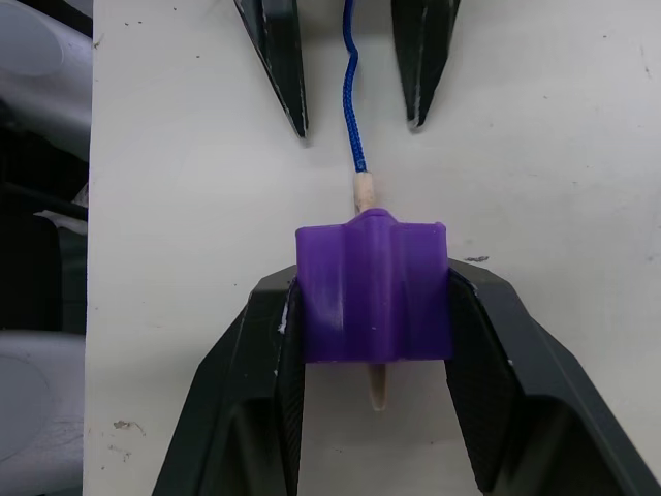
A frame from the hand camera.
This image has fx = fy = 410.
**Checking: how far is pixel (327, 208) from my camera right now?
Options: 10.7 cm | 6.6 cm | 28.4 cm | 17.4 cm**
10.7 cm

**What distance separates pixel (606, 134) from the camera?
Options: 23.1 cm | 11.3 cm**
11.3 cm

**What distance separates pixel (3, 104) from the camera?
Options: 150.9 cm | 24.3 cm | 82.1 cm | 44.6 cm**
24.3 cm

